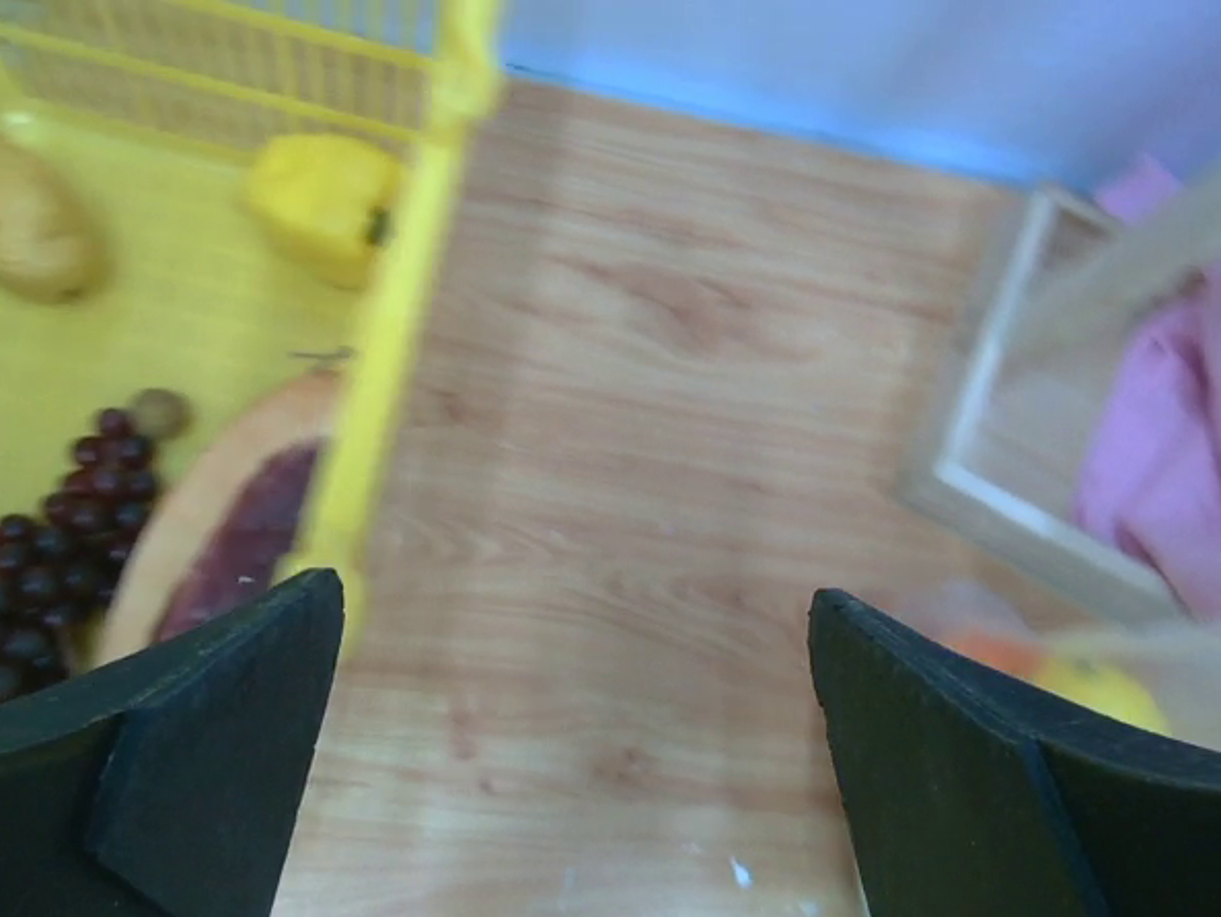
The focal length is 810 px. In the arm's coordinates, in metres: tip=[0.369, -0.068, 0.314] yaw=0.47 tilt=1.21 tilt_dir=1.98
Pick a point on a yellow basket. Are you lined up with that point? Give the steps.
Yellow basket: pixel (401, 350)
Spot straight below the gripper: (483, 712)
Offset right in the picture ≈ -0.041 m
Offset up in the picture ≈ 0.079 m
Picture right, in the arm's axes = (cos(yaw), sin(yaw)) = (cos(0.47), sin(0.47)) = (0.892, 0.453)
Picture up, in the arm's axes = (-sin(yaw), cos(yaw)) = (-0.453, 0.892)
Move = offset right × picture right + offset up × picture up = -0.041 × (0.892, 0.453) + 0.079 × (-0.453, 0.892) = (-0.072, 0.052) m
Target = tip + move = (0.369, -0.068) + (-0.072, 0.052) = (0.297, -0.016) m
Distance to move = √((-0.072)² + 0.052²) = 0.089 m
Lined up (within 0.02 m)? 0.089 ≥ 0.02, so no
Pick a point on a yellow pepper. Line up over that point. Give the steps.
Yellow pepper: pixel (327, 202)
Spot straight below the gripper: (483, 712)
Offset right in the picture ≈ -0.100 m
Offset up in the picture ≈ 0.244 m
Picture right, in the arm's axes = (cos(yaw), sin(yaw)) = (cos(0.47), sin(0.47)) = (0.892, 0.453)
Picture up, in the arm's axes = (-sin(yaw), cos(yaw)) = (-0.453, 0.892)
Move = offset right × picture right + offset up × picture up = -0.100 × (0.892, 0.453) + 0.244 × (-0.453, 0.892) = (-0.200, 0.172) m
Target = tip + move = (0.369, -0.068) + (-0.200, 0.172) = (0.169, 0.104) m
Distance to move = √((-0.200)² + 0.172²) = 0.264 m
Lined up before the move (within 0.02 m)? 0.264 ≥ 0.02, so no
